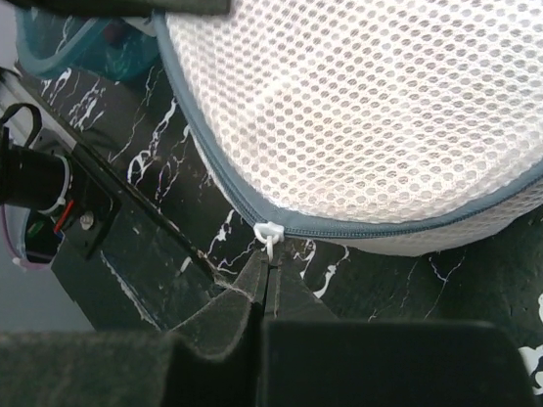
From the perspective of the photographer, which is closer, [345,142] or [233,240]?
[345,142]

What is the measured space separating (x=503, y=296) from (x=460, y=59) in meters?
0.146

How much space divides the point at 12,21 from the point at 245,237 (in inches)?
21.55

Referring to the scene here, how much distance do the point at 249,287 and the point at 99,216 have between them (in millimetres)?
362

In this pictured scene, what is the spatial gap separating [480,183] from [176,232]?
0.291 metres

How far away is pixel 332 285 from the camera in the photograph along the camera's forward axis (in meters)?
0.272

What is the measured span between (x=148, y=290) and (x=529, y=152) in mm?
328

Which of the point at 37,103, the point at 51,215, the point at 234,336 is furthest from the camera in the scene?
the point at 37,103

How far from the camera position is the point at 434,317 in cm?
23.1

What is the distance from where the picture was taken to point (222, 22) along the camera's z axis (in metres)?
0.153

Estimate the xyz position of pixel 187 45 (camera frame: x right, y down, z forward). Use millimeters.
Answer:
(-30, -58, 157)

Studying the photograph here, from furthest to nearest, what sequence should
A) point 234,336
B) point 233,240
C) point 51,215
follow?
point 51,215 → point 233,240 → point 234,336

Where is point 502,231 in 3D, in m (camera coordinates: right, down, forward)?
(0.124, 0.015, 0.220)

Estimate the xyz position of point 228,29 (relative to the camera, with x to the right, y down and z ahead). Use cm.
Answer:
(-1.5, -6.1, 15.2)

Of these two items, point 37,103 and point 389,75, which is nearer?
point 389,75

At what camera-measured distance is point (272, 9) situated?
0.144 meters

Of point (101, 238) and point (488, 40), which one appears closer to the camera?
point (488, 40)

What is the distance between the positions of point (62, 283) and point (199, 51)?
1.243 feet

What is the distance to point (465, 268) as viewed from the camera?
8.94 inches

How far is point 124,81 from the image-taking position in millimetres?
462

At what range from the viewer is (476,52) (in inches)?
4.62

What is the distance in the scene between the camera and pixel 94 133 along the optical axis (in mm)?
475

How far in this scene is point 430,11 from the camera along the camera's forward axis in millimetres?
122
